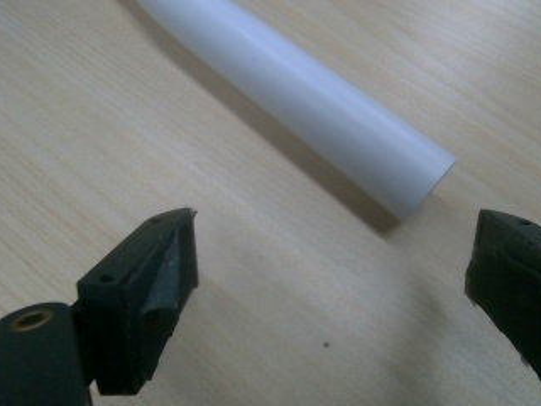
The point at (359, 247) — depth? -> 4.9 inches
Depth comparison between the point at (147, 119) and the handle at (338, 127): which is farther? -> the point at (147, 119)
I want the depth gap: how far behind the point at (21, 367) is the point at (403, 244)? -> 2.9 inches
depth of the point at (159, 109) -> 5.8 inches
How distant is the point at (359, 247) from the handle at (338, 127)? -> 1.6 inches
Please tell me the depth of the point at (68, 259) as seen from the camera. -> 4.9 inches
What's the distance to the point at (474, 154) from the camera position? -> 5.5 inches
